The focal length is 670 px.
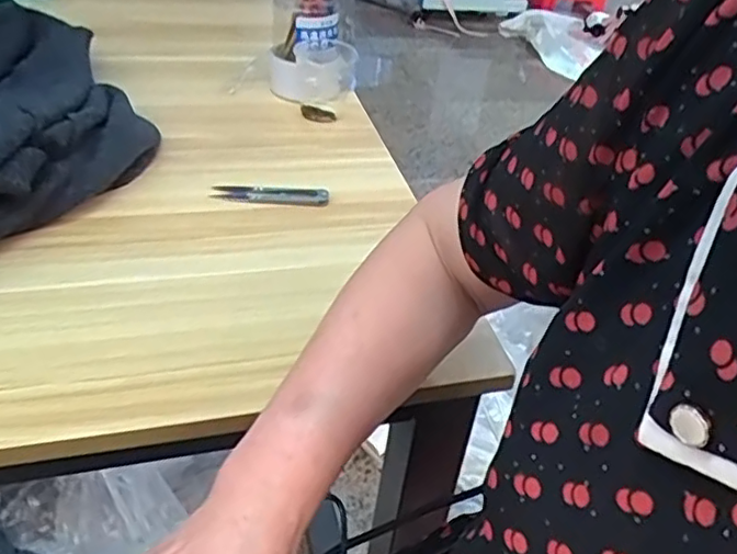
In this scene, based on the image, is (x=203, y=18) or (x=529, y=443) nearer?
(x=529, y=443)

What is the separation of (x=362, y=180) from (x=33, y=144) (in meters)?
0.279

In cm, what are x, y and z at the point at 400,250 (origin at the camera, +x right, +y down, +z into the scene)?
(1.8, -1.5, 37.9)

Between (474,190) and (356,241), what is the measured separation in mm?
230

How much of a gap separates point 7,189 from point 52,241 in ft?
0.166

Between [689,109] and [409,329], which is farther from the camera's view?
[409,329]

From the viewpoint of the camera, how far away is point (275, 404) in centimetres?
32.9

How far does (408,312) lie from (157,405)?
0.551 ft

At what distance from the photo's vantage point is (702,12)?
208 mm

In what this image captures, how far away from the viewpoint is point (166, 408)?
1.341ft

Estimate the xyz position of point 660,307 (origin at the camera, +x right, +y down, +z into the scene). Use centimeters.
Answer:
(9.3, 1.0, 21.2)

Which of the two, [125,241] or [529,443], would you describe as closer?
[529,443]

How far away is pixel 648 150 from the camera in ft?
0.736

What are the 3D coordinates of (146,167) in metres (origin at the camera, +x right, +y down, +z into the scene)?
(-0.202, -0.100, 0.617)

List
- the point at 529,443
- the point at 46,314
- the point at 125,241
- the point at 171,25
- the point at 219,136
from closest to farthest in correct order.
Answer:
the point at 529,443 → the point at 46,314 → the point at 125,241 → the point at 219,136 → the point at 171,25

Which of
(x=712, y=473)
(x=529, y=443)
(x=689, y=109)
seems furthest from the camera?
(x=529, y=443)

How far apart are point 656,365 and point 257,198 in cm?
44.8

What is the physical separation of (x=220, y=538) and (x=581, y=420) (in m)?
0.159

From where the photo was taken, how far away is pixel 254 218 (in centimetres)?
57.4

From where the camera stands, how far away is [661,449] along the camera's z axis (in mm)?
198

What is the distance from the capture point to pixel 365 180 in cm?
64.2

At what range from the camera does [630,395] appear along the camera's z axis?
0.215 m

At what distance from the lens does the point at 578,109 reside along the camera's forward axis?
10.72 inches
